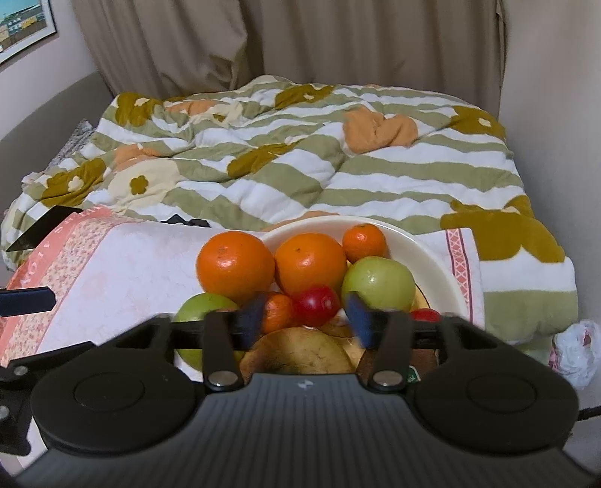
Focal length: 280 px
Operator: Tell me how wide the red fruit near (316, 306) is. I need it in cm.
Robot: Just about 3.4 cm.
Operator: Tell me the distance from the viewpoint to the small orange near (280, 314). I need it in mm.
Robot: The camera is 197 mm from the small orange near (280, 314).
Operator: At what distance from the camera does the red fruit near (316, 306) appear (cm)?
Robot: 19.4 cm or so.
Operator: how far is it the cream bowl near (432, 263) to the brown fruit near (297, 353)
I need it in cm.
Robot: That's roughly 13.2 cm.
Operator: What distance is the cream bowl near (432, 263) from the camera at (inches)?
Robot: Estimated at 8.3 in.
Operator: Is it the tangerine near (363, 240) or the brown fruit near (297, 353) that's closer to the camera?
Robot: The closer one is the brown fruit.
